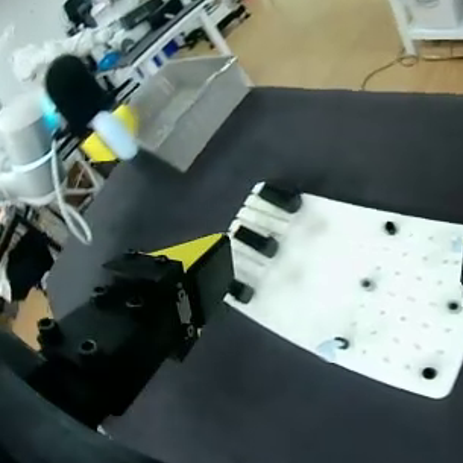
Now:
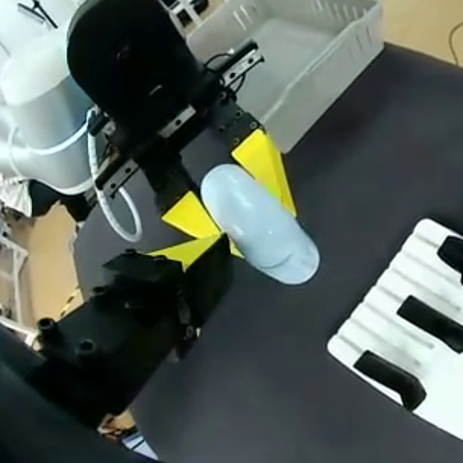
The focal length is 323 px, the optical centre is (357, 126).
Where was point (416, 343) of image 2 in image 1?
[253, 264]
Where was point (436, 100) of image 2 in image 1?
[277, 112]
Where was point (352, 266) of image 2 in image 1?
[218, 226]
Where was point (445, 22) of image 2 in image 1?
[359, 75]
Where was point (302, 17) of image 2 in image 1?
[200, 82]
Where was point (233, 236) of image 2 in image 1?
[105, 133]
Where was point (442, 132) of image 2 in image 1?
[278, 130]
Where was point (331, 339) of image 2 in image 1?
hidden
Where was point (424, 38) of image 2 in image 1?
hidden
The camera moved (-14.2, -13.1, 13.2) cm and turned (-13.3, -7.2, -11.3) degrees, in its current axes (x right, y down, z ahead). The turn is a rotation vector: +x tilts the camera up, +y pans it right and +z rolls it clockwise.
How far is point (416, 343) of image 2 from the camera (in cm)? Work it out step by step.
Match in image 1: (253, 264)
Lens distortion: too large to triangulate
Depth by eye ≈ 22.4 cm
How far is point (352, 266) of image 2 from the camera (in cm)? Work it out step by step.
Match in image 1: (218, 226)
Lens distortion: too large to triangulate
Depth by eye ≈ 29.1 cm
